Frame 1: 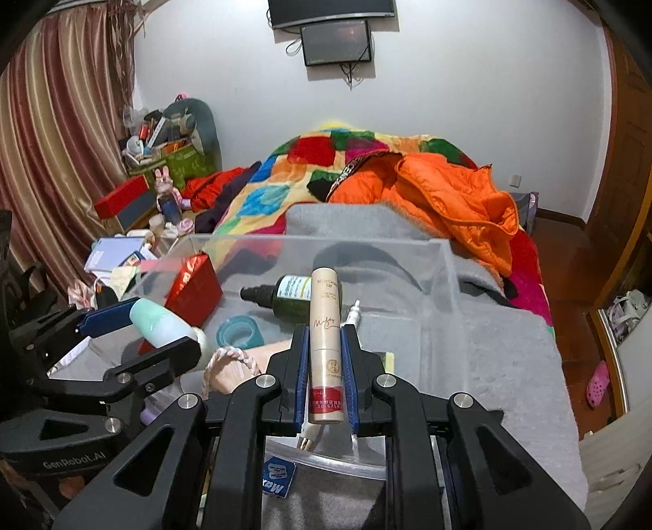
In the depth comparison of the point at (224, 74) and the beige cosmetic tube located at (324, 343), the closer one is the beige cosmetic tube located at (324, 343).
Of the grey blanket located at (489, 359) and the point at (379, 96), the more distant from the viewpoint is the point at (379, 96).
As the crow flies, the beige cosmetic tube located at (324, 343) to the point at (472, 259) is three hundred thirty-one millimetres.
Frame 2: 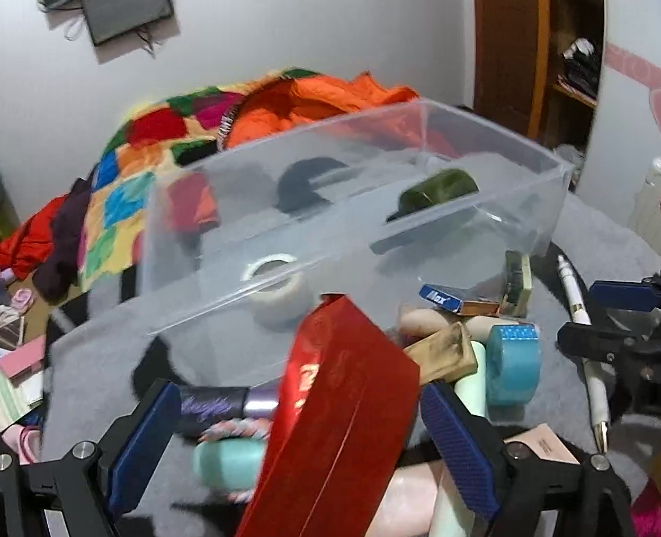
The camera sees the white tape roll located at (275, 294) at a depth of one hundred thirty millimetres.
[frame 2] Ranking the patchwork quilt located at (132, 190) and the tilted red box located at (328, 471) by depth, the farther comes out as the patchwork quilt.
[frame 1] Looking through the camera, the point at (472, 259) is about three hundred thirty-nine millimetres away.
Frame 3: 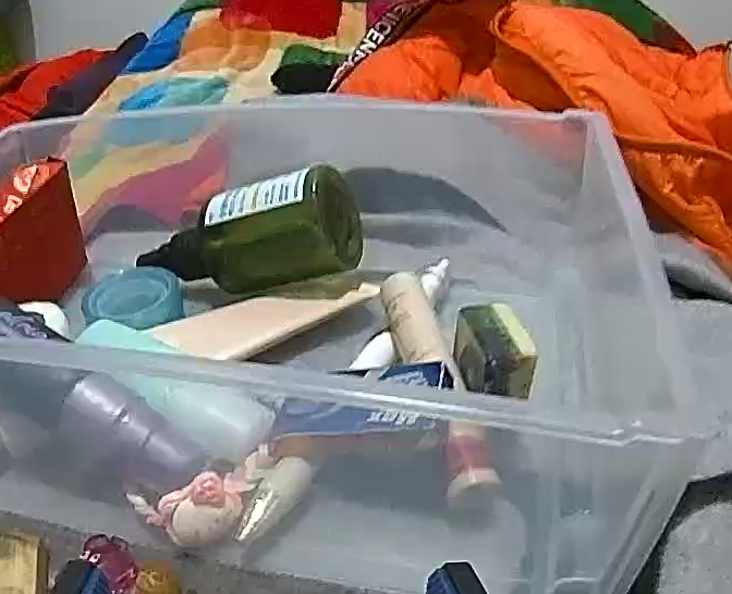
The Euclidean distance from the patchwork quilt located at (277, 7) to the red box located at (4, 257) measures six hundred sixty-two millimetres.
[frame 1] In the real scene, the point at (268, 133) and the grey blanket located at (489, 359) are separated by one thousand eight hundred six millimetres, point to point.
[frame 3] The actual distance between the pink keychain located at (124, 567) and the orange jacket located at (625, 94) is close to four hundred thirty-two millimetres.
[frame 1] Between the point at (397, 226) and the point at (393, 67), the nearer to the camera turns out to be the point at (397, 226).
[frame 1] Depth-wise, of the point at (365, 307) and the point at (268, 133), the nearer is the point at (365, 307).
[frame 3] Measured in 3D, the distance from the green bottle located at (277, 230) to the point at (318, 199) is nineteen millimetres.
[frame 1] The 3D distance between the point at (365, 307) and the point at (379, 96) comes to one thousand five hundred thirty-four millimetres.
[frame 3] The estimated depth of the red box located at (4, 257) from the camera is two hundred thirty-six millimetres.
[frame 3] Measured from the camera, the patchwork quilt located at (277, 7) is seven hundred ninety-five millimetres away.
